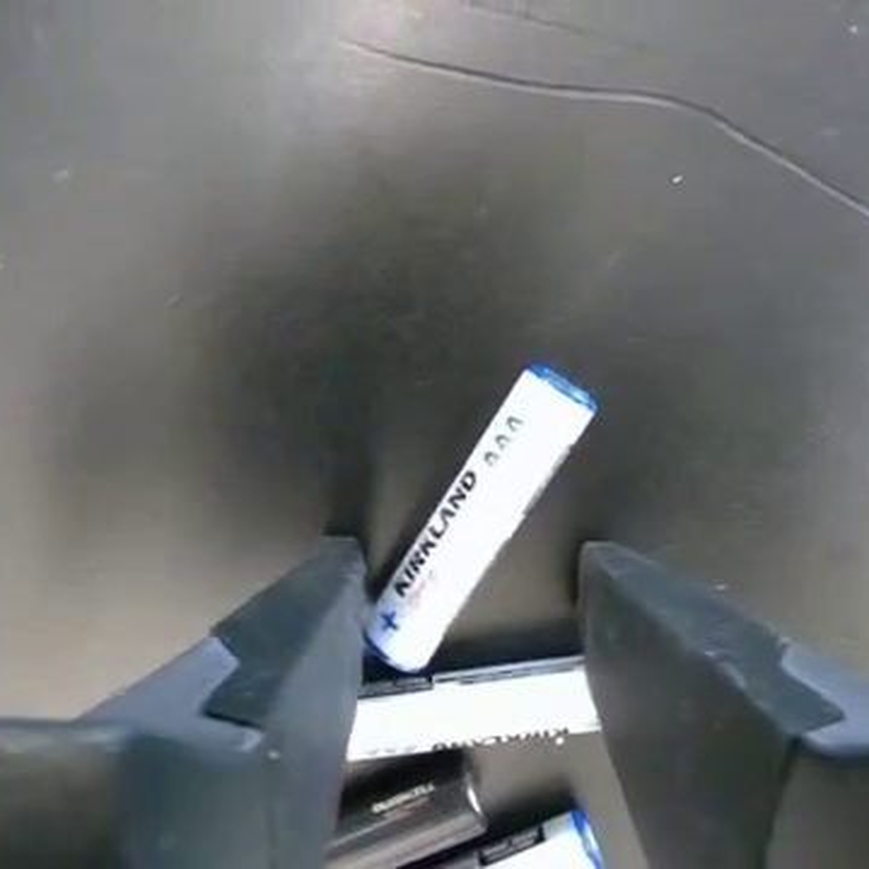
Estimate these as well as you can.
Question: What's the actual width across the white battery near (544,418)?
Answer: 1.1 cm

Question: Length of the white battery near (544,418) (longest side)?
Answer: 4.8 cm

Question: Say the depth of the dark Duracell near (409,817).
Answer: 12.1 cm

